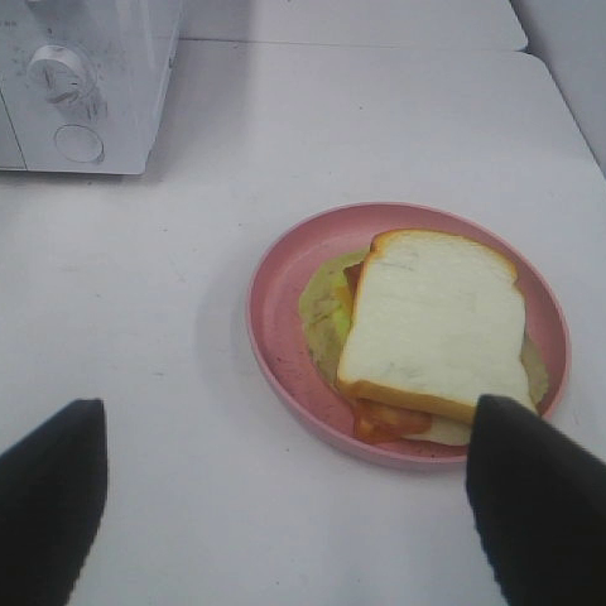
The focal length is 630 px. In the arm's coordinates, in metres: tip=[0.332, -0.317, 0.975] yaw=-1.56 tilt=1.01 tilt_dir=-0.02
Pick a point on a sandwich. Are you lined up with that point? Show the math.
Sandwich: at (428, 326)
Where the gripper would land if lowered straight down: below the picture
Offset right in the picture ≈ 0.100 m
Offset up in the picture ≈ 0.159 m
Picture right, in the arm's axes = (cos(yaw), sin(yaw)) = (cos(-1.56), sin(-1.56)) = (0.011, -1.000)
Picture up, in the arm's axes = (-sin(yaw), cos(yaw)) = (1.000, 0.011)
Move = offset right × picture right + offset up × picture up = 0.100 × (0.011, -1.000) + 0.159 × (1.000, 0.011) = (0.160, -0.098) m
New position = tip + move = (0.332, -0.317) + (0.160, -0.098) = (0.492, -0.415) m
Distance to move = √(0.160² + (-0.098)²) = 0.188 m
Lined up (within 0.02 m)? 0.188 ≥ 0.02, so no
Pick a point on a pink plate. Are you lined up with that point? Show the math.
Pink plate: at (278, 342)
Where the gripper would land if lowered straight down: below the picture
Offset right in the picture ≈ 0.012 m
Offset up in the picture ≈ 0.175 m
Picture right, in the arm's axes = (cos(yaw), sin(yaw)) = (cos(-1.56), sin(-1.56)) = (0.011, -1.000)
Picture up, in the arm's axes = (-sin(yaw), cos(yaw)) = (1.000, 0.011)
Move = offset right × picture right + offset up × picture up = 0.012 × (0.011, -1.000) + 0.175 × (1.000, 0.011) = (0.175, -0.010) m
New position = tip + move = (0.332, -0.317) + (0.175, -0.010) = (0.507, -0.327) m
Distance to move = √(0.175² + (-0.010)²) = 0.175 m
Lined up (within 0.02 m)? 0.175 ≥ 0.02, so no
